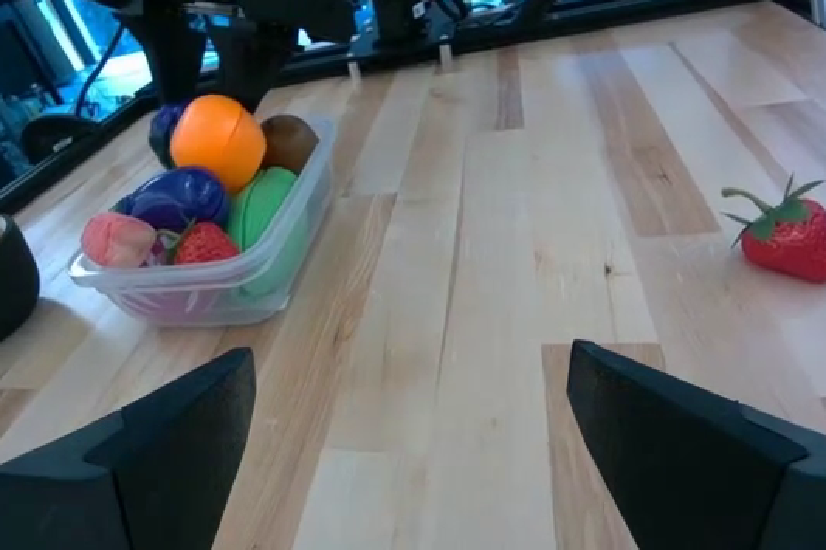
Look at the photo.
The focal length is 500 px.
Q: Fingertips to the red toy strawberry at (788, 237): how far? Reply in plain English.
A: Distance from the fingertips to the red toy strawberry at (788, 237): 0.195 meters.
